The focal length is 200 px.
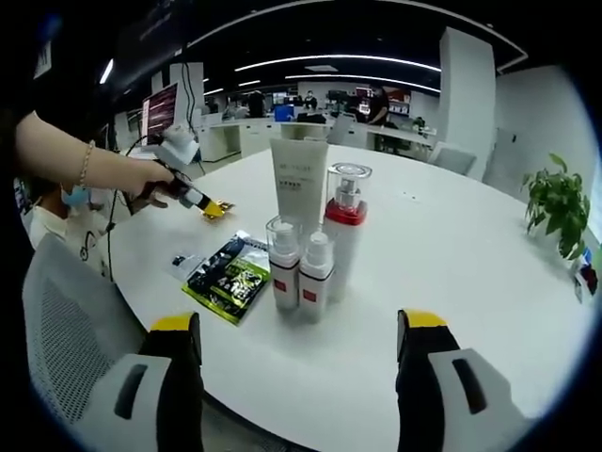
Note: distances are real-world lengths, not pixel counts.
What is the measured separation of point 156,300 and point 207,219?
0.758ft

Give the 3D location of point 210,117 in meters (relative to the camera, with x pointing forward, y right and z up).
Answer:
(3.103, -1.671, 2.084)

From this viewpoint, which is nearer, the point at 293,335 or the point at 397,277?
the point at 293,335

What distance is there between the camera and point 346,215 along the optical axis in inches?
7.17

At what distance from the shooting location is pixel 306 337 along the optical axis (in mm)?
205

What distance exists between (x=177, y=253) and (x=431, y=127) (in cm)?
627.8

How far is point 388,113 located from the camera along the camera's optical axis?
2762 mm

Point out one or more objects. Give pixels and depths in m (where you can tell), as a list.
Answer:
- green sachet (226, 275): 0.278 m
- potted plant (558, 203)
- red-banded pump bottle (344, 225): 0.185 m
- grey mesh chair (71, 321)
- white tube (300, 179): 0.196 m

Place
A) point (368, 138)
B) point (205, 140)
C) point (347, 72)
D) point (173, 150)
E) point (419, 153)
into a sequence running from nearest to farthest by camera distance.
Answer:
point (173, 150)
point (368, 138)
point (419, 153)
point (205, 140)
point (347, 72)

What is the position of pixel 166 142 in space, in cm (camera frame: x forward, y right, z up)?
(25.8, -22.1, 14.1)

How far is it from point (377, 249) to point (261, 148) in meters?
2.834

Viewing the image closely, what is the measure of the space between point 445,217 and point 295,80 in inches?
232.29

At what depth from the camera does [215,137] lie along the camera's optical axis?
10.674ft

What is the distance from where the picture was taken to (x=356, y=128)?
2.080m

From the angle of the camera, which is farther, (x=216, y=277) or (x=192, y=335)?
(x=216, y=277)

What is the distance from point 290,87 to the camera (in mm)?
4692

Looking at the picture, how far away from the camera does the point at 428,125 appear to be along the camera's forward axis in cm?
422.4

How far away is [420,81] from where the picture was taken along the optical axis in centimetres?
365.4
